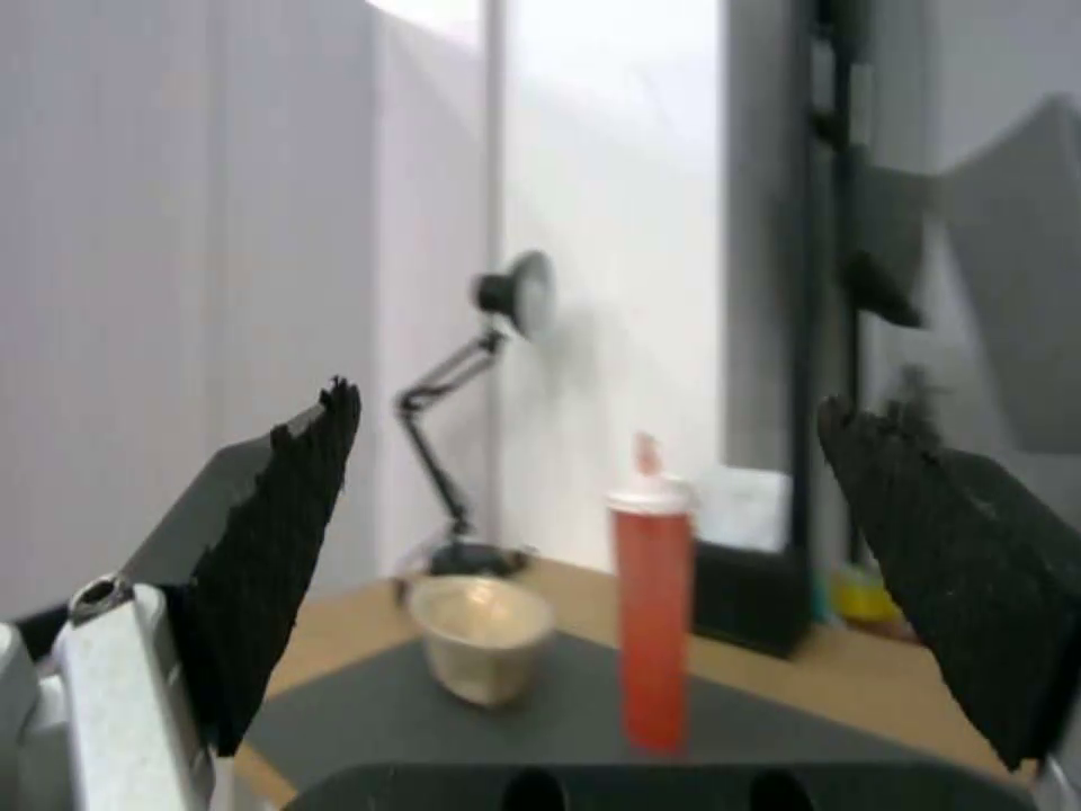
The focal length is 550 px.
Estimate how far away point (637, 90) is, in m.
1.011
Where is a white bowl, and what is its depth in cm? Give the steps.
Position in the image: (471, 612)
Edge pixels: (446, 687), (496, 580)
Apparent size = √((496 - 446)² + (687 - 580)²) = 118 px
Real size ≈ 14.5 cm
Distance from the camera = focal length · real size / apparent size = 550 · 14.5 / 118 = 67.6 cm
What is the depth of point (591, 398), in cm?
108.3
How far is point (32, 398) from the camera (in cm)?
93.4
